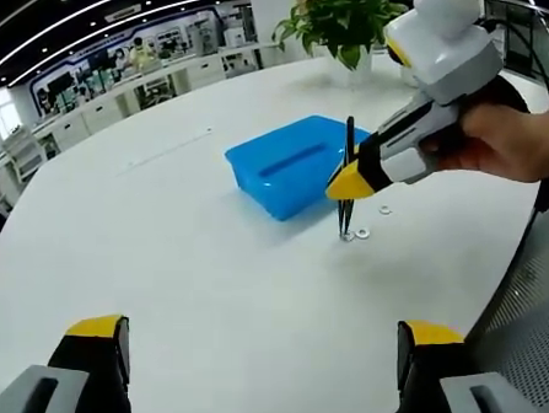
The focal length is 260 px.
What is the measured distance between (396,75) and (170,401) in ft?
3.250

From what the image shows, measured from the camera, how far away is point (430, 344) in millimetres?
73

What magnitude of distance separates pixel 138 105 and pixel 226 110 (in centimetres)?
448.5

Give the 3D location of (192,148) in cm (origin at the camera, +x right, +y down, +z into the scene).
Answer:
(-17.1, -12.0, 50.7)

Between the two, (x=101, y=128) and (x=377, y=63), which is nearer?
(x=377, y=63)

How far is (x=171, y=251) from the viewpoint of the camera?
0.288 m

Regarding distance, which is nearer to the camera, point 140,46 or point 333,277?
point 333,277

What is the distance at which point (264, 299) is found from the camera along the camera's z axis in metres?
0.224

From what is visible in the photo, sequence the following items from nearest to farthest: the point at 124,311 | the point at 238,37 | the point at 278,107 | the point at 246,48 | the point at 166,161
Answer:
the point at 124,311 < the point at 166,161 < the point at 278,107 < the point at 246,48 < the point at 238,37

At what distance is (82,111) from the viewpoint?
1.900 meters

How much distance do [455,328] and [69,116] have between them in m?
2.915

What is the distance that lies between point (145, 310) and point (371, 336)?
0.214m

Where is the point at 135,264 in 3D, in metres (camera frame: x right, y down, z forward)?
(-0.169, 0.073, 0.278)

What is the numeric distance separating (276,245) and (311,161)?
160 millimetres

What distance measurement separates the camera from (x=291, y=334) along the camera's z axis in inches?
7.59

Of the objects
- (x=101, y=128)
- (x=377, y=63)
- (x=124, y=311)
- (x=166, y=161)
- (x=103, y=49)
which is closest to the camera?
(x=124, y=311)

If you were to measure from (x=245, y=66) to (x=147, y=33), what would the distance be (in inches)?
100.69

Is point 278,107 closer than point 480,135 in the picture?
No

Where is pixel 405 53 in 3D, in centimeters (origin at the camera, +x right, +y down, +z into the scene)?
(8.4, -9.5, 12.7)

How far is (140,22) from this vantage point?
12.263 feet

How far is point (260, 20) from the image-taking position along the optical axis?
2.791 meters

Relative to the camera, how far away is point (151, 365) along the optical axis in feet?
0.587

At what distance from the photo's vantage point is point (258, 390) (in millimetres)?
159
